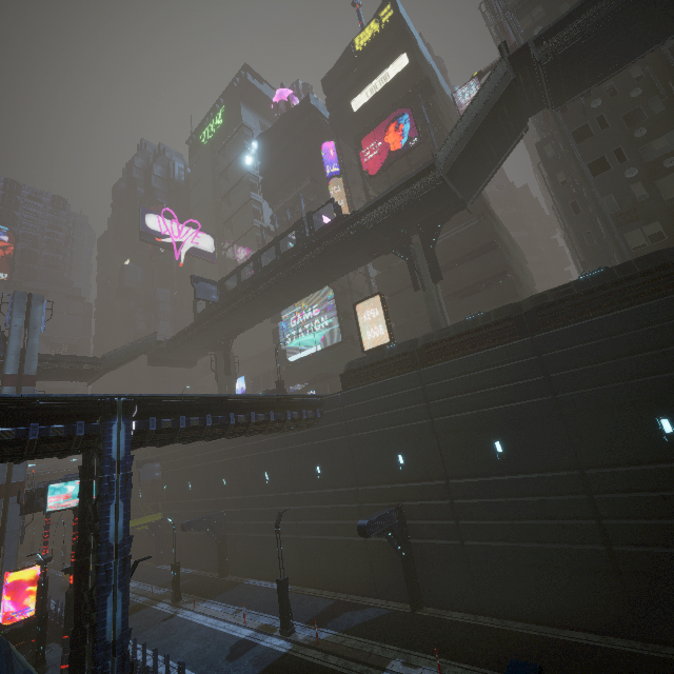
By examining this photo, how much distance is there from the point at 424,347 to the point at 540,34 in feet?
57.1

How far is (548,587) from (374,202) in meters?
22.8

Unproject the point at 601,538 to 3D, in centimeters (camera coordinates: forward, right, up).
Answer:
(1340, 1053, -802)

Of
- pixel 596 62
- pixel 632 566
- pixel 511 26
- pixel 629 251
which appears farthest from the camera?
pixel 511 26

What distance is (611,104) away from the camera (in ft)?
80.5

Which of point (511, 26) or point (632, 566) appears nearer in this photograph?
point (632, 566)

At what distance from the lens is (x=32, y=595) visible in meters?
32.3

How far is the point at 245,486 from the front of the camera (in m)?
28.3

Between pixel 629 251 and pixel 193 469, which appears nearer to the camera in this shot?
pixel 629 251

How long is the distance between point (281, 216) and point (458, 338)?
38145 mm

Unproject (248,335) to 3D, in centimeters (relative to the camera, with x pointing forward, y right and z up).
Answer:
(5634, -1488, 26)

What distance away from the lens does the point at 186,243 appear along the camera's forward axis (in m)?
62.0

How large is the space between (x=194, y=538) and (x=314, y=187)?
42673 millimetres

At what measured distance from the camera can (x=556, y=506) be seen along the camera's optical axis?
1445cm

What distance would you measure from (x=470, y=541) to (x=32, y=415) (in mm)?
19335

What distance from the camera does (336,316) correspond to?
3784 cm

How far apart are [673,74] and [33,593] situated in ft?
220

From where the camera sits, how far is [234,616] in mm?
20234

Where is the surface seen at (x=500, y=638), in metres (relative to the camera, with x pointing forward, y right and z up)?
(13.95, 6.78, -12.49)

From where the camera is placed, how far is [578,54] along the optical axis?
18.1 m

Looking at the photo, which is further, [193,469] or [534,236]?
[534,236]

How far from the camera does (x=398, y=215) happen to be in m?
23.9

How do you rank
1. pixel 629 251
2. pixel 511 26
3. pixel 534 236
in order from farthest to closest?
pixel 534 236, pixel 511 26, pixel 629 251
